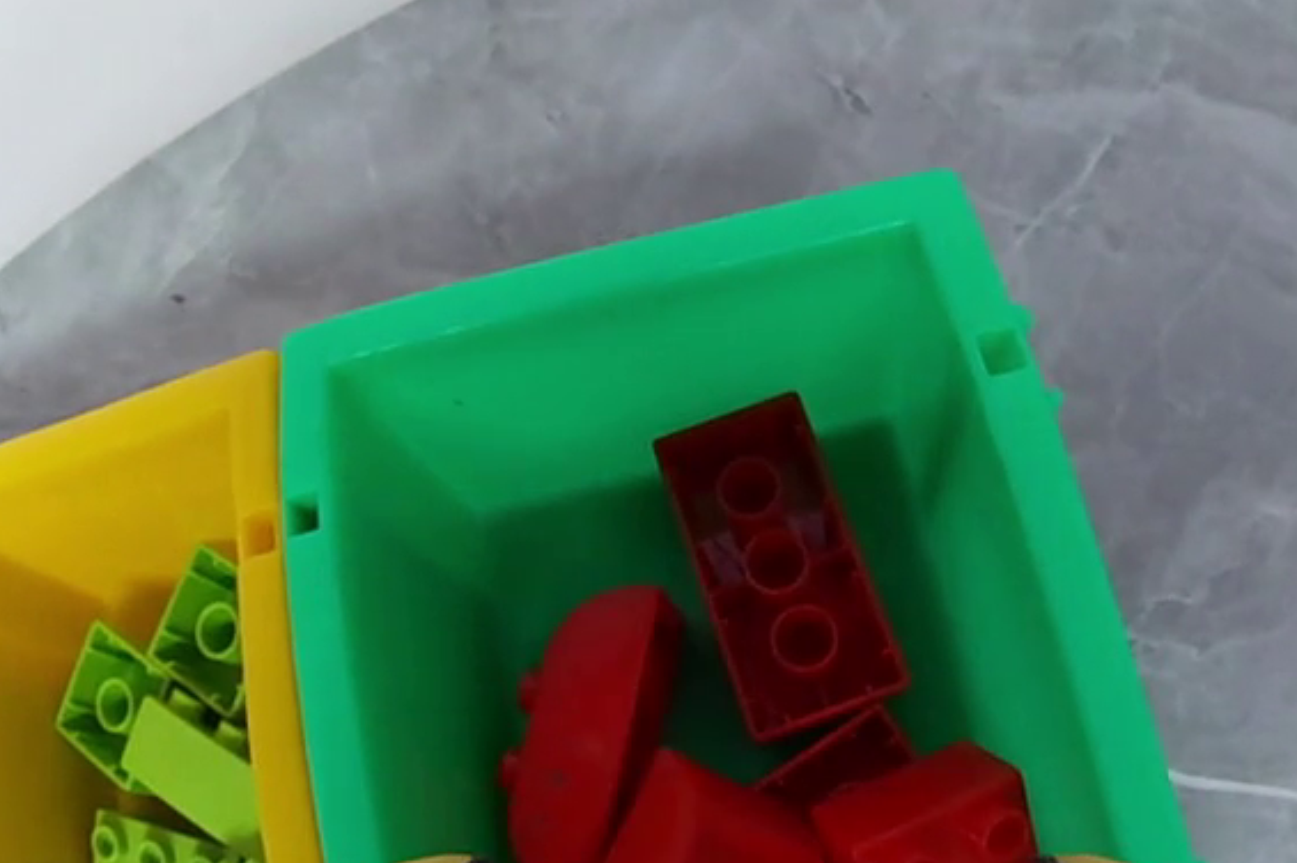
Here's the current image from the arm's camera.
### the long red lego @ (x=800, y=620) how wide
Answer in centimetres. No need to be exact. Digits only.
3

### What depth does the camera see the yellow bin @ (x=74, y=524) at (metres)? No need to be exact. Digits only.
0.17

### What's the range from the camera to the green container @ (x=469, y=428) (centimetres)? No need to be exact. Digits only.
18

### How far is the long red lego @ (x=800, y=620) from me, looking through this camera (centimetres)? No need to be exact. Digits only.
18

